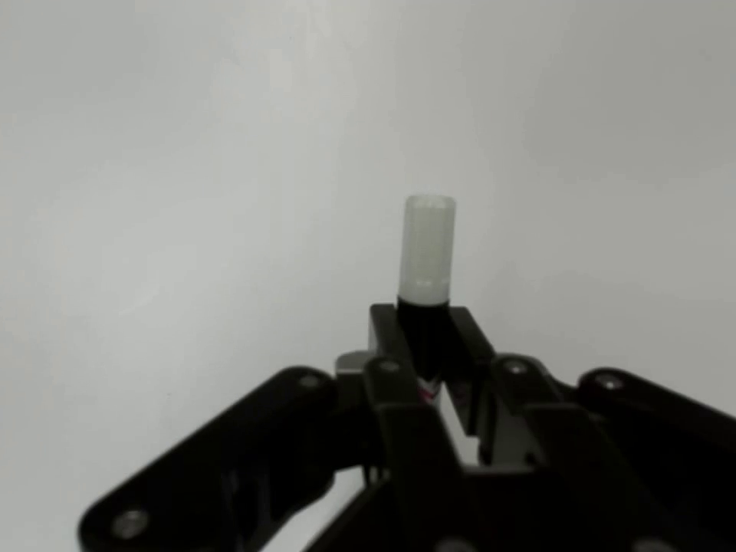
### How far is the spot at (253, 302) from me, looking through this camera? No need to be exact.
It's 362 mm away.

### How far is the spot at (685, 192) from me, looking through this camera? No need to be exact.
It's 459 mm away.

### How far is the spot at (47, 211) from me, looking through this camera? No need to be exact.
It's 352 mm away.

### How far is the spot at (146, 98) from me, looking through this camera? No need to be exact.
It's 392 mm away.

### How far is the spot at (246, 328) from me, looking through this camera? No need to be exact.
It's 355 mm away.

